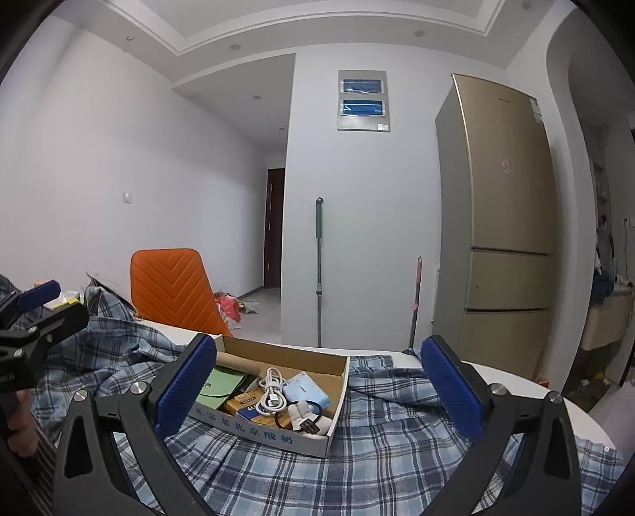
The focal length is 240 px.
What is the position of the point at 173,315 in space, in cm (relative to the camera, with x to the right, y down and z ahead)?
(-59.3, 20.8, 87.2)

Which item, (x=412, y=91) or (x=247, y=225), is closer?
(x=412, y=91)

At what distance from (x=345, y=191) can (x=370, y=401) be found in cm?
124.6

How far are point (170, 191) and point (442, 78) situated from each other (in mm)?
2485

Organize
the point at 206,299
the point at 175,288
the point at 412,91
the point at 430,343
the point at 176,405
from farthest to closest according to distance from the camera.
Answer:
1. the point at 412,91
2. the point at 206,299
3. the point at 175,288
4. the point at 430,343
5. the point at 176,405

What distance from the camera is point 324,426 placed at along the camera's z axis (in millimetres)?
228

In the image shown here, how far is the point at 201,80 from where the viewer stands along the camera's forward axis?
62.01 inches

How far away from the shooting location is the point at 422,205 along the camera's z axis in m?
1.301

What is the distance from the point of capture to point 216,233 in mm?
2857

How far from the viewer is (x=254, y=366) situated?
331mm

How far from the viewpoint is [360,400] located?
319mm

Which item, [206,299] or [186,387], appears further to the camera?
[206,299]

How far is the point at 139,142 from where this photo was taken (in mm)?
1430

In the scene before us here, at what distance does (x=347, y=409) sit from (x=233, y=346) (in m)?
0.237

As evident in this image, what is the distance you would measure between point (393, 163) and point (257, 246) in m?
3.149

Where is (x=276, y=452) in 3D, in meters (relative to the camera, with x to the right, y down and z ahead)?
(-0.044, 0.207, 0.209)

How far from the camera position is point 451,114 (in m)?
0.900

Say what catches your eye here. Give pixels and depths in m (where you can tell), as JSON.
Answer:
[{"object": "white cable", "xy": [272, 391]}, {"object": "face mask", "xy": [308, 391], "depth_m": 0.289}, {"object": "blue plaid shirt", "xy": [381, 449], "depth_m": 0.209}, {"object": "open cardboard box", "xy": [262, 431], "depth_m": 0.212}]
